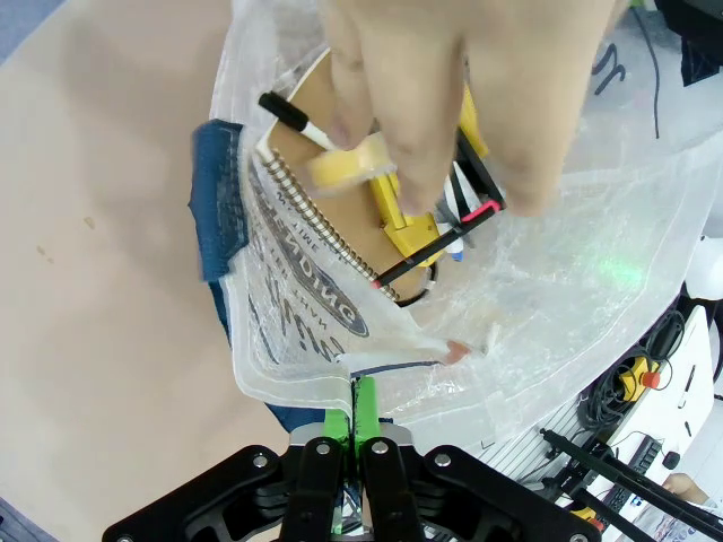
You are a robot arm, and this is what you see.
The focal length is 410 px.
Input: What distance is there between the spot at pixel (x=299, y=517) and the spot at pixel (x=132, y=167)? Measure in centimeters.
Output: 34.1 cm.
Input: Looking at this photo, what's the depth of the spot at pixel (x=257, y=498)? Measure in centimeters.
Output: 8.7 cm.
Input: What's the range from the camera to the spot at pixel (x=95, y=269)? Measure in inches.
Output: 12.3 in.
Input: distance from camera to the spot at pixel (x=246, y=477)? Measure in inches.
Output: 3.4 in.
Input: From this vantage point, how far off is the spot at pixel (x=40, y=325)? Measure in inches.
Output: 11.8 in.
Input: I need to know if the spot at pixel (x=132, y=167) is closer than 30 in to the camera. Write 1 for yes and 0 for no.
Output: 1
